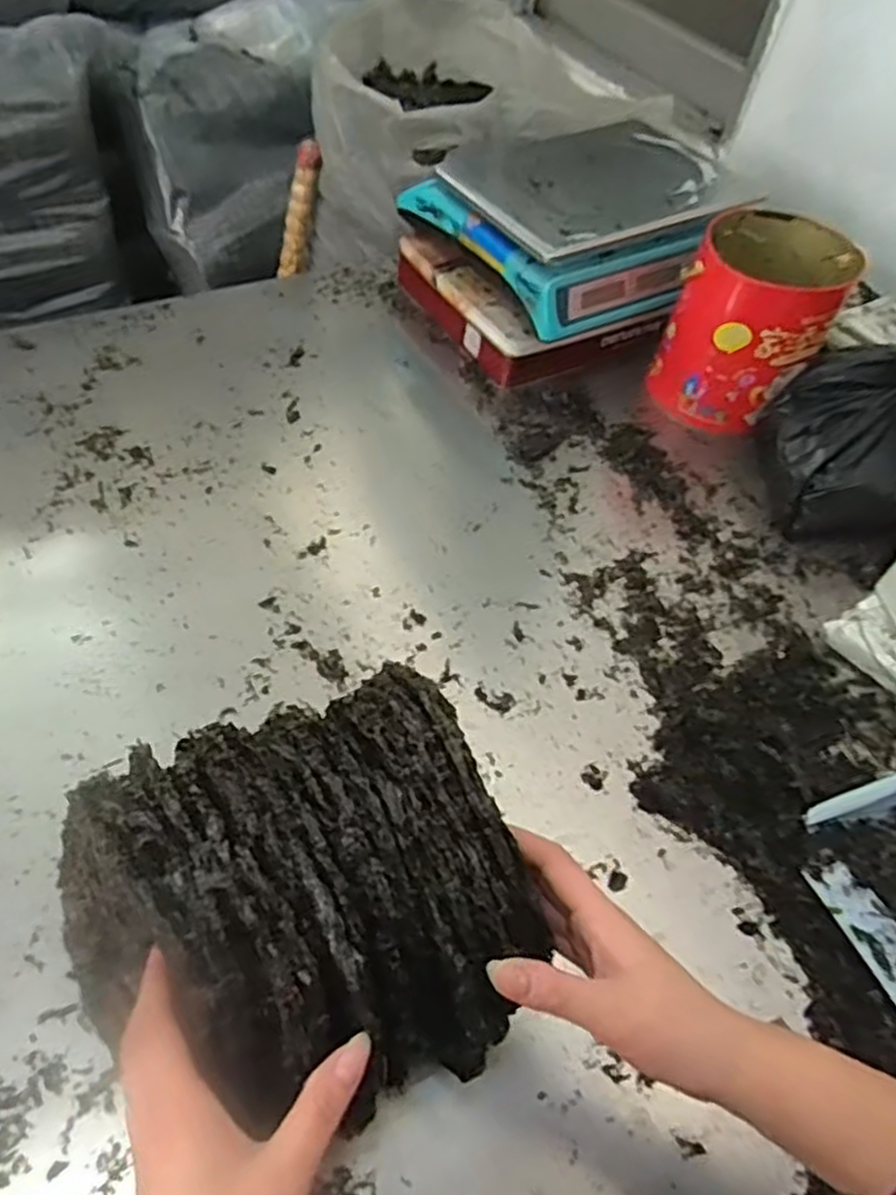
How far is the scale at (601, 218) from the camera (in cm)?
94.0
